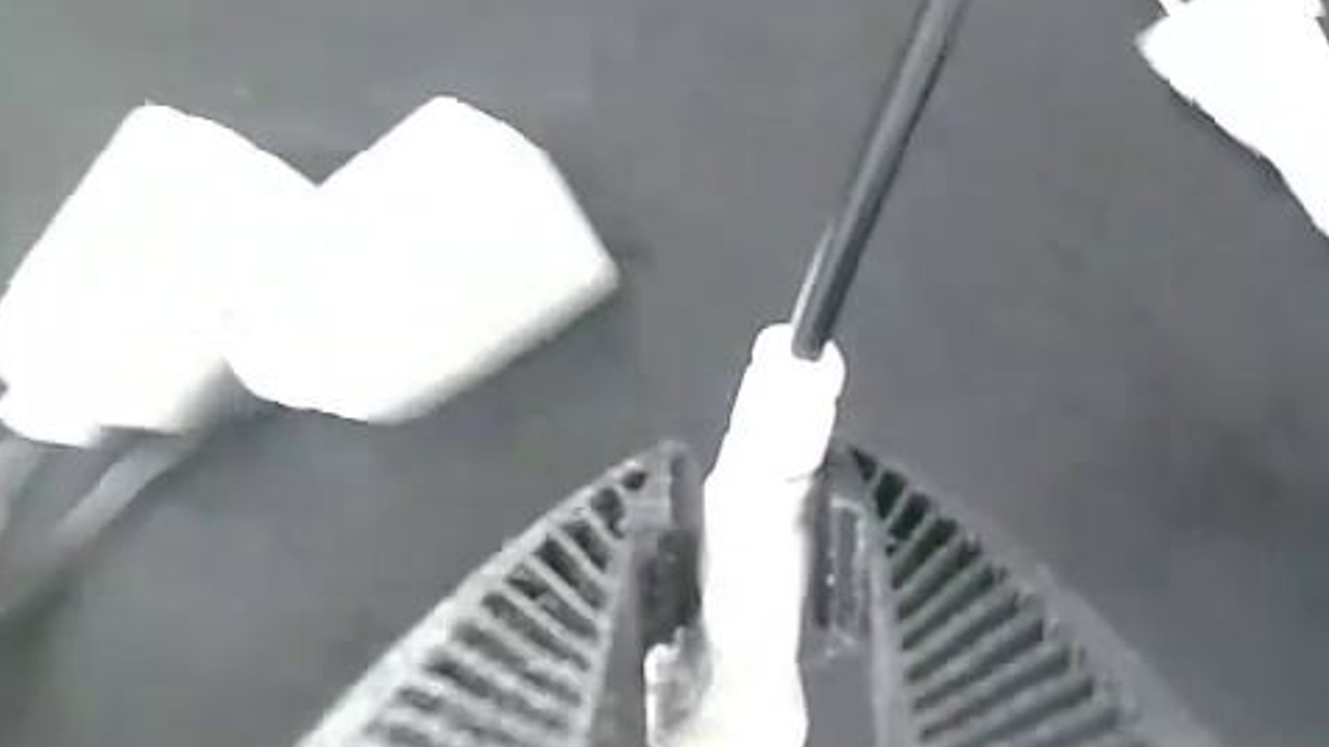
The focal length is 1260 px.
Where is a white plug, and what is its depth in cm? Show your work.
Location: (1238, 48)
Edge pixels: (1221, 127), (1319, 24)
Span in pixels = sqrt((1319 - 1221)^2 + (127 - 24)^2) = 142 px
Physical span: about 2.3 cm
Depth = focal length * physical span / span in pixels = 1260 * 2.3 / 142 = 20.4 cm
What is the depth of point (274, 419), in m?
0.22
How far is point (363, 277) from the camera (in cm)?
20.3
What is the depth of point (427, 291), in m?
0.20
